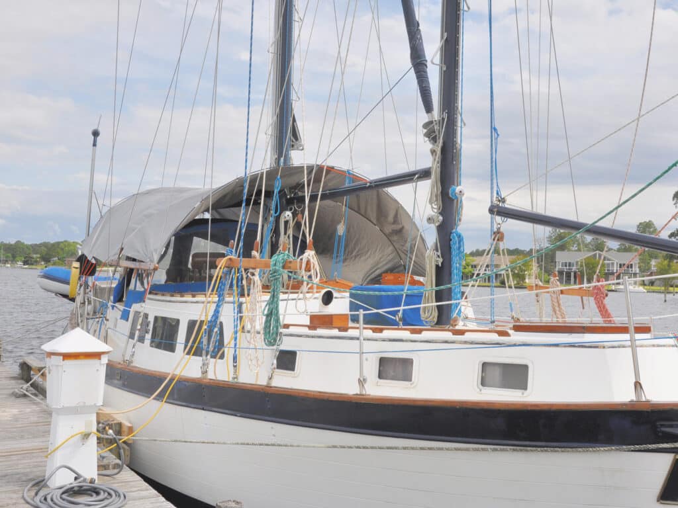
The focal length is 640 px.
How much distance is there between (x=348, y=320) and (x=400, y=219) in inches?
192

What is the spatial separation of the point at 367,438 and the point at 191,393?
115 inches

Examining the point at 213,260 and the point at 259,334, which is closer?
the point at 259,334

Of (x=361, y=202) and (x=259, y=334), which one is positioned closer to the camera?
(x=259, y=334)

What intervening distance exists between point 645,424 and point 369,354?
2.78 metres

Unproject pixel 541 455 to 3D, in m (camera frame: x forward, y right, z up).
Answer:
(5.98, 1.88, -1.87)

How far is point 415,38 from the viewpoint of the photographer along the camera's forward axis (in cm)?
860

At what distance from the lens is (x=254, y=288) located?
26.7 feet

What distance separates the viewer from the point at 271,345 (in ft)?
25.0

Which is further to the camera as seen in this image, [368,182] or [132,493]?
[368,182]

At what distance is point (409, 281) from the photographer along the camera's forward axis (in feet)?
39.0

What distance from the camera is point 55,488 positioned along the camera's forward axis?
249 inches

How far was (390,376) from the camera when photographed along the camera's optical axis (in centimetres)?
702

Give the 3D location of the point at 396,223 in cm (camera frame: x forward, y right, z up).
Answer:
(1309, 118, 63)

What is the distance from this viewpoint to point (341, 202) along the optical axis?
13055mm

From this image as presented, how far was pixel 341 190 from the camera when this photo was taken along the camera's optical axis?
10.1 meters

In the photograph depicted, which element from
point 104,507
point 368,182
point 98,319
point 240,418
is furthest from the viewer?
point 98,319

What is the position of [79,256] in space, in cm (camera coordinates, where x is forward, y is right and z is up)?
(1300, -524, -6)

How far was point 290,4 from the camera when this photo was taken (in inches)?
523

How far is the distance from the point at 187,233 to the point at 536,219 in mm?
6297

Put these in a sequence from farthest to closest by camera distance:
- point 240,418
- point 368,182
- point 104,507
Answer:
point 368,182
point 240,418
point 104,507

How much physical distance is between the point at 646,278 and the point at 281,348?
412 centimetres

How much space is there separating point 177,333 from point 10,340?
18273 millimetres
